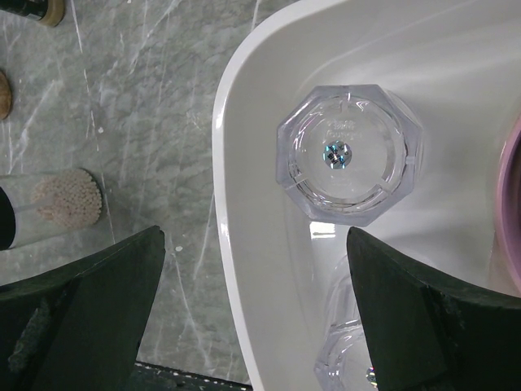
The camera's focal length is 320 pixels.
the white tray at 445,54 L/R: Right.
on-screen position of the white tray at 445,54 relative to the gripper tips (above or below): Above.
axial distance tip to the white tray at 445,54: 10.7 cm.
